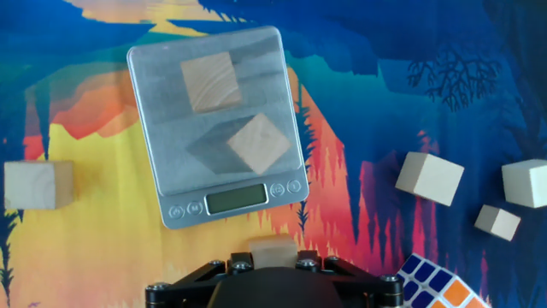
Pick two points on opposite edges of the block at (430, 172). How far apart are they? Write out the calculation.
True size ≈ 3.1 cm
Edges: (422, 196), (437, 156)
Size in the image = sqrt((437 - 422)^2 + (196 - 156)^2) = 43 px
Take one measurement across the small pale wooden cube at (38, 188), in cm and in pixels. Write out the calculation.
True size ≈ 2.9 cm
Edges: (38, 161), (38, 209)
Size in the image = 209 - 161 = 48 px
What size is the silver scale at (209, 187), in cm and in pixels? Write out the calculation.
True size ≈ 12.6 cm
Edges: (201, 37), (235, 215)
Size in the image = sqrt((235 - 201)^2 + (215 - 37)^2) = 181 px
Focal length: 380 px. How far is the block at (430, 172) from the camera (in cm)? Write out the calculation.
Distance = focal length * true size / size in the image = 380 * 3.1 / 43 = 27.4 cm
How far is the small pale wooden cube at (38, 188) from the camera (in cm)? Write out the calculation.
Distance = focal length * true size / size in the image = 380 * 2.9 / 48 = 23.0 cm
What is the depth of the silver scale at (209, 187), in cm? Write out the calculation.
Distance = focal length * true size / size in the image = 380 * 12.6 / 181 = 26.5 cm
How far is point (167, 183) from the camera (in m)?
0.267
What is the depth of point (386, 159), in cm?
30.3
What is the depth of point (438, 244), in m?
0.312
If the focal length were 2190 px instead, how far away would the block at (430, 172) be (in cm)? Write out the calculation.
Distance = focal length * true size / size in the image = 2190 * 3.1 / 43 = 157.9 cm
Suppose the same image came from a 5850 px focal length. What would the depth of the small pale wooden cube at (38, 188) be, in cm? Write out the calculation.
Distance = focal length * true size / size in the image = 5850 * 2.9 / 48 = 353.4 cm
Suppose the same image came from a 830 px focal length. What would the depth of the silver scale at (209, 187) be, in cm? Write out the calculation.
Distance = focal length * true size / size in the image = 830 * 12.6 / 181 = 57.8 cm
